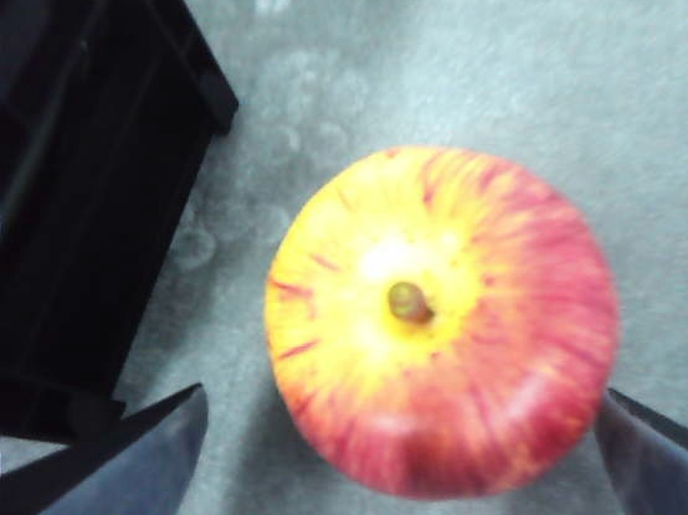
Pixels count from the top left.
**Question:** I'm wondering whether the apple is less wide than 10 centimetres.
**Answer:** Yes.

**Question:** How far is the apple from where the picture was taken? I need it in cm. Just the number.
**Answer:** 9.9

